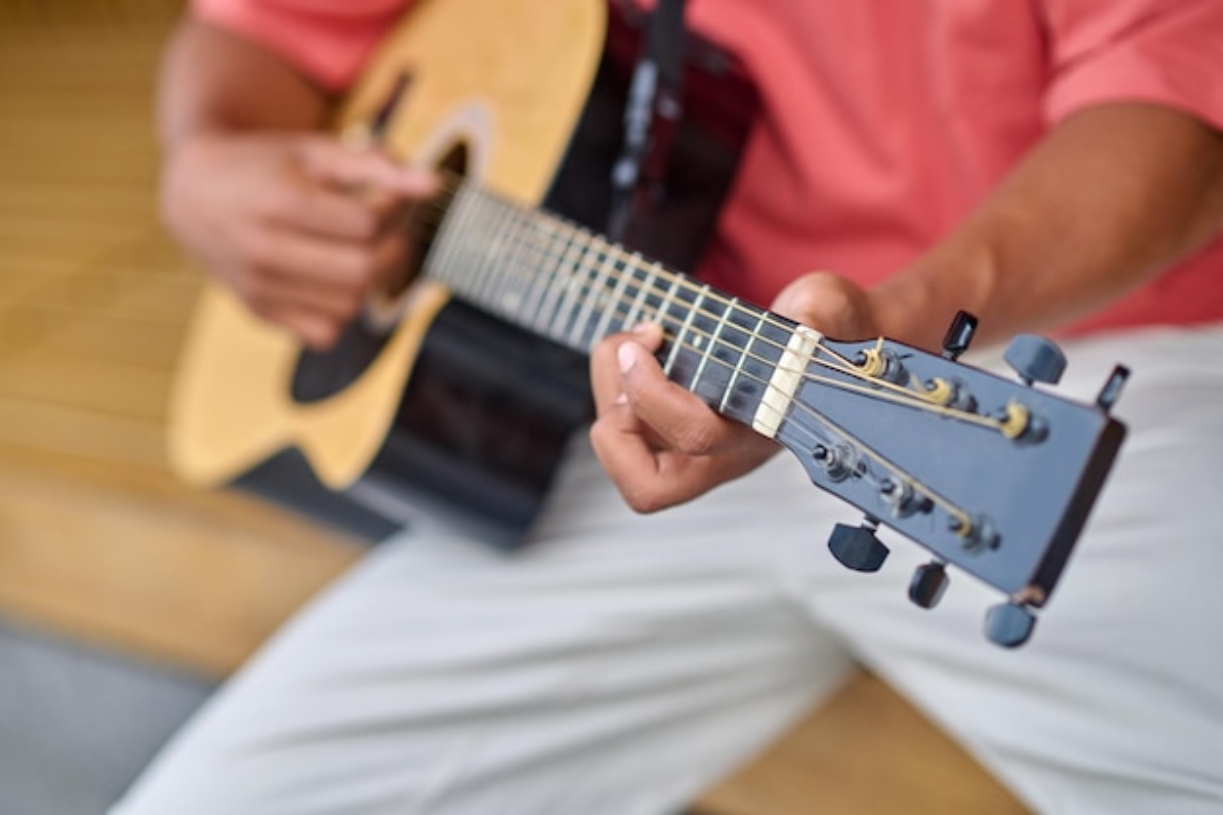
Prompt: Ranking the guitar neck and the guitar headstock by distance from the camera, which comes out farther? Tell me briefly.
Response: It's the guitar neck.

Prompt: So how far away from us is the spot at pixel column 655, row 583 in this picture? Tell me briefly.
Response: 1085 millimeters or so.

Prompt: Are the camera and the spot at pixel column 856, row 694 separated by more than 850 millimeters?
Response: Yep

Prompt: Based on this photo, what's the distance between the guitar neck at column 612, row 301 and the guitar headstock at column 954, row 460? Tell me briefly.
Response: Estimated: 223 millimeters.

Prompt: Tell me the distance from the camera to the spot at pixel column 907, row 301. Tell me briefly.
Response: About 797 millimeters.

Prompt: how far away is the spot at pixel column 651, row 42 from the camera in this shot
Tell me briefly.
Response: It's 1038 millimeters away.

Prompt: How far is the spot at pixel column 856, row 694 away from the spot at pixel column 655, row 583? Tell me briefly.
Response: Roughly 175 millimeters in a straight line.

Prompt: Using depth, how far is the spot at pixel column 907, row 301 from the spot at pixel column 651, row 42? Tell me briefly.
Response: Around 306 millimeters.

